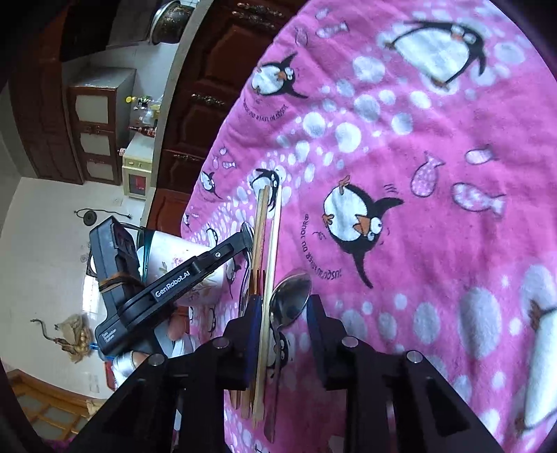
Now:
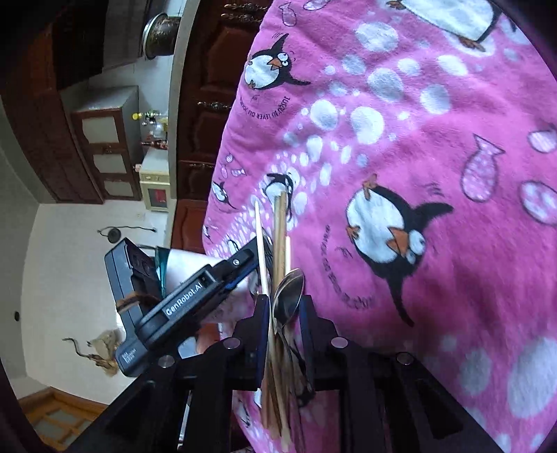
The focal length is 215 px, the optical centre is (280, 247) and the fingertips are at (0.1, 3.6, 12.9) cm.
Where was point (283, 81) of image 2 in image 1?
[285, 92]
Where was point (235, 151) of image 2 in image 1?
[230, 145]
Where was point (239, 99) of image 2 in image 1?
[242, 100]
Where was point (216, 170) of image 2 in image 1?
[207, 161]
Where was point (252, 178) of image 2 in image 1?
[242, 172]
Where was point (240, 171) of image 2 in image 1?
[231, 164]
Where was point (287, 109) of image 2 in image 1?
[284, 116]
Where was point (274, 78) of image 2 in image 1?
[278, 88]
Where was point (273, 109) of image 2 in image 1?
[272, 114]
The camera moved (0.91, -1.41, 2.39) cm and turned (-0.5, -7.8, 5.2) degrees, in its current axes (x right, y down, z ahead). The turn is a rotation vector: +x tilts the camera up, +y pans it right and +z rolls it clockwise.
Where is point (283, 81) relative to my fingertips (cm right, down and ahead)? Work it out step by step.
In image 1: (285, 92)
Lens distortion: too large to triangulate
Depth ≈ 11.4 cm
Right of the camera ≈ 0.2 cm
Down from the camera ≈ -11.3 cm
Offset = (right, down, depth) − fingertips = (0.2, -11.3, 11.4) − (0.1, 3.6, 12.9) = (0.1, -14.9, -1.5) cm
Would the fingertips close on that exact spot? no
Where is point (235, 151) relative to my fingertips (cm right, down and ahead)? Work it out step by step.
In image 1: (230, 145)
Lens distortion: too large to triangulate
Depth ≈ 20.4 cm
Right of the camera ≈ -4.7 cm
Down from the camera ≈ -9.9 cm
Offset = (right, down, depth) − fingertips = (-4.7, -9.9, 20.4) − (0.1, 3.6, 12.9) = (-4.8, -13.5, 7.5) cm
Would the fingertips close on that exact spot? no
